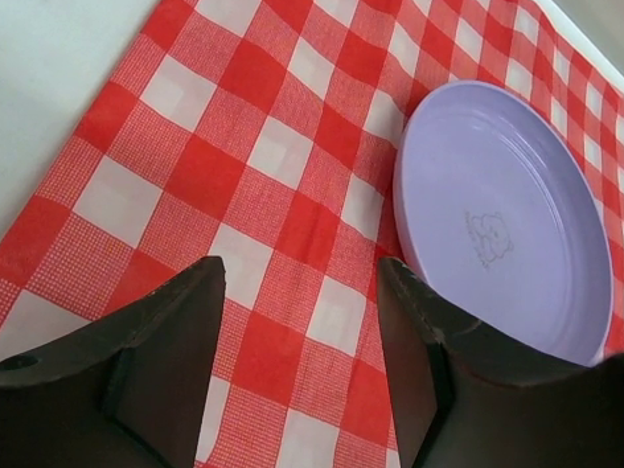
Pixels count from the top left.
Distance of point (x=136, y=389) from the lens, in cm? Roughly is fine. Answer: 8 centimeters
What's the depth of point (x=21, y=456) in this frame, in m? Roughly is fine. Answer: 0.06 meters
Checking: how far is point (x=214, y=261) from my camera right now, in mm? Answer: 144 millimeters
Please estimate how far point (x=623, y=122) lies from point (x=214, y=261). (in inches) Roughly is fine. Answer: 20 inches
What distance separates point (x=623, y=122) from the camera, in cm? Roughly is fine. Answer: 51 centimeters
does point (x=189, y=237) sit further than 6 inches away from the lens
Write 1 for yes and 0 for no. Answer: 1
